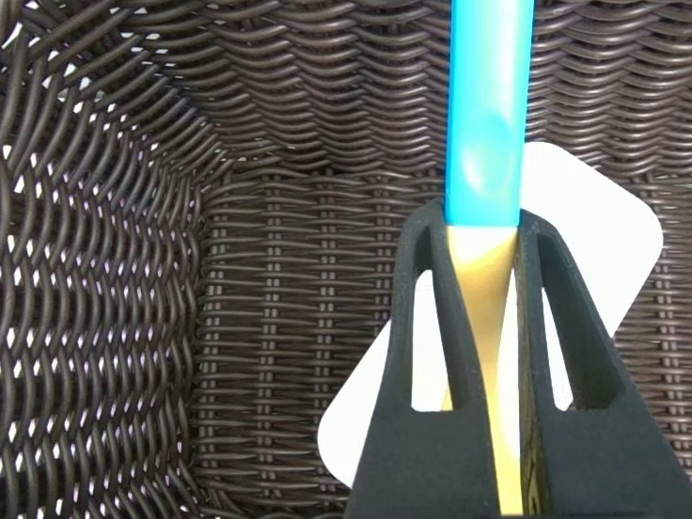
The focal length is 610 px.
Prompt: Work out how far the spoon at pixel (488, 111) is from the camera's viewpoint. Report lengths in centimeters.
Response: 11.0 cm

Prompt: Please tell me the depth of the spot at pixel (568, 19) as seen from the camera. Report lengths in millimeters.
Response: 158 mm

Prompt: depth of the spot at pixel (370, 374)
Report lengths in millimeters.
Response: 196 mm

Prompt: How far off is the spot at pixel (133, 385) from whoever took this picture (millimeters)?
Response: 212 mm

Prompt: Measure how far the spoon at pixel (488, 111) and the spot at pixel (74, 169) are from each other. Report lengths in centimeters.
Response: 13.4 cm

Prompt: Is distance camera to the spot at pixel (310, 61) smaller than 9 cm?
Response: nope

